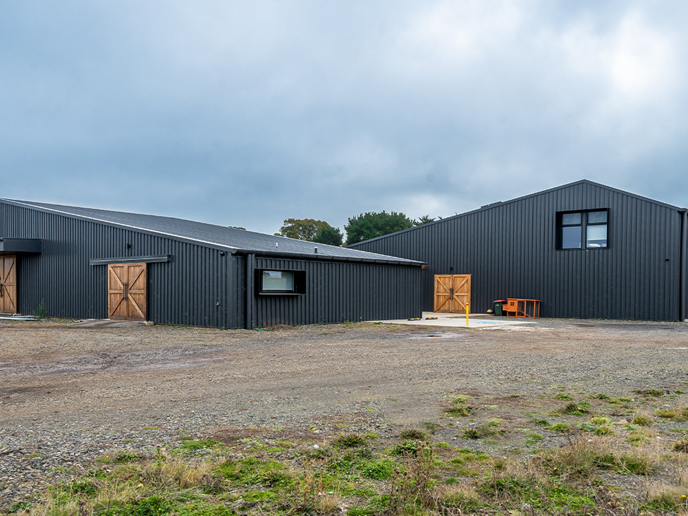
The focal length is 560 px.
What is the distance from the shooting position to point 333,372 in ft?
28.0

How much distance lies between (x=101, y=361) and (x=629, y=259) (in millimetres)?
22616

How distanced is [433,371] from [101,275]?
50.5 ft

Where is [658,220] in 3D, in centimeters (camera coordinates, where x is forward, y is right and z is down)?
(2431, 1344, -161)

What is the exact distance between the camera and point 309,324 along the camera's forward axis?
19309 mm

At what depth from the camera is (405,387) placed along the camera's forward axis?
7283 mm

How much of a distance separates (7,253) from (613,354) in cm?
2297

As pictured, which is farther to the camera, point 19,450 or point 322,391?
point 322,391

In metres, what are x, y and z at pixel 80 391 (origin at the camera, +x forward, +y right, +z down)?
(6.83, -3.25, 1.64)

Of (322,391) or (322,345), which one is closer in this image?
(322,391)

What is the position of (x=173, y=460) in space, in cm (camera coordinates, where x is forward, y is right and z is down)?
(395, -121, 144)

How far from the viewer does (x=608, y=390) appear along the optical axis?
721cm

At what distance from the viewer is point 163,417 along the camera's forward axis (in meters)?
5.42

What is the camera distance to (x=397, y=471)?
147 inches

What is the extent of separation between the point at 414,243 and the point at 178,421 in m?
26.4

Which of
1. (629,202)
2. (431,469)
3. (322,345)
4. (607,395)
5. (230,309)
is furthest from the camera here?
(629,202)

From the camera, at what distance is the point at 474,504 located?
3.29 metres

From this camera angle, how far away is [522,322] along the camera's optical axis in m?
22.5

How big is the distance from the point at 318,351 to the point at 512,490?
8.11 metres

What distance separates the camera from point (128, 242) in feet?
63.5

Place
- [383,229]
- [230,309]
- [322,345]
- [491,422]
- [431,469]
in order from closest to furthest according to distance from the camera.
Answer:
[431,469], [491,422], [322,345], [230,309], [383,229]

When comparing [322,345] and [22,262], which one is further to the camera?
[22,262]

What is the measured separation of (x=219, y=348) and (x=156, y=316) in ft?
24.8
